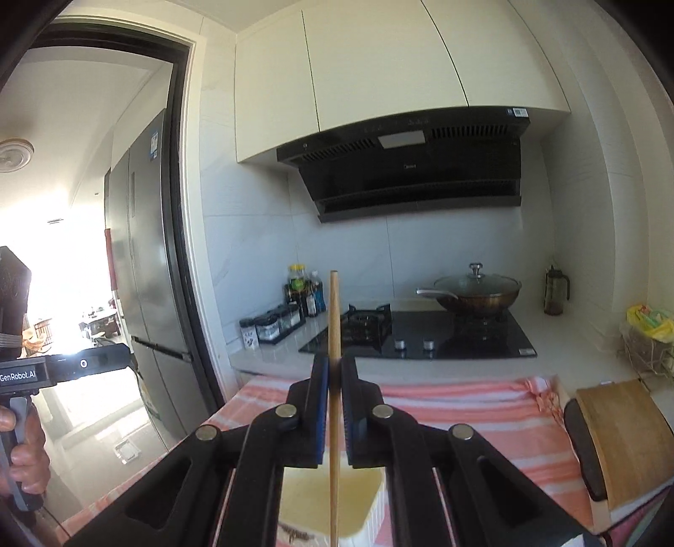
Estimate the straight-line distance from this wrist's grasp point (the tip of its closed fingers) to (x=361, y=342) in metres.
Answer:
0.748

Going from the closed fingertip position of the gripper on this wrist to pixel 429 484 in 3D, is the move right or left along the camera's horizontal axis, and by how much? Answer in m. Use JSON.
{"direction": "right", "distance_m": 0.024}

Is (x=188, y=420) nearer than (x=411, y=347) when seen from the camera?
No

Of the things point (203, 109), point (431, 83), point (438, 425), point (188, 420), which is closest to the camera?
point (438, 425)

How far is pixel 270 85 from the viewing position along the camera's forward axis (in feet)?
2.534

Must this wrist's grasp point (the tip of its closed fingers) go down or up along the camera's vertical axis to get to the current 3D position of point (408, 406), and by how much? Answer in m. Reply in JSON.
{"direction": "down", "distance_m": 0.238}

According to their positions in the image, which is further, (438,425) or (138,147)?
(138,147)

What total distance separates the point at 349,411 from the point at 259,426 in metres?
0.031

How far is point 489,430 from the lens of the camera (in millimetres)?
412

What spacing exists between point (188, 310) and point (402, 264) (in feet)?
2.956

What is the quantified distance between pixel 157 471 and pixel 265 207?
3.807 ft

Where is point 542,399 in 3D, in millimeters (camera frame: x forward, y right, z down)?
(416, 493, 254)

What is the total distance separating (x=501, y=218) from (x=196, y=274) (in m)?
1.200

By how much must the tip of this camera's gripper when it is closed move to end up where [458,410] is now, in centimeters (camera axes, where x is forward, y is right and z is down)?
(37.2, 29.0, 24.0)

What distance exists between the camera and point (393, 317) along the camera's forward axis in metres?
1.051

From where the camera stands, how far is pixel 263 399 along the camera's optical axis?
0.674 metres

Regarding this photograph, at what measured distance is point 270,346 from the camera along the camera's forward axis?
36.17 inches

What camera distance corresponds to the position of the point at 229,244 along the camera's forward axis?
35.61 inches

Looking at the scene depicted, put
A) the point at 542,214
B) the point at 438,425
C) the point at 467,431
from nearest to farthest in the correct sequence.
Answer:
the point at 467,431, the point at 438,425, the point at 542,214

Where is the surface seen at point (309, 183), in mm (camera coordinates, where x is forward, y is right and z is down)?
(1023, -96, -455)

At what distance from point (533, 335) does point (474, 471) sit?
0.863 m

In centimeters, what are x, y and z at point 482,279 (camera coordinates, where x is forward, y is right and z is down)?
(74.7, 49.3, -3.9)

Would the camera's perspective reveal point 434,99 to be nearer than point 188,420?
Yes

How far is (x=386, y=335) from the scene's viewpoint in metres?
0.882

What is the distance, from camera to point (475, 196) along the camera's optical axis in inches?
33.50

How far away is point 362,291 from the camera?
1.241 metres

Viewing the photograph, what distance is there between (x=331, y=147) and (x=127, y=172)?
1.087 m
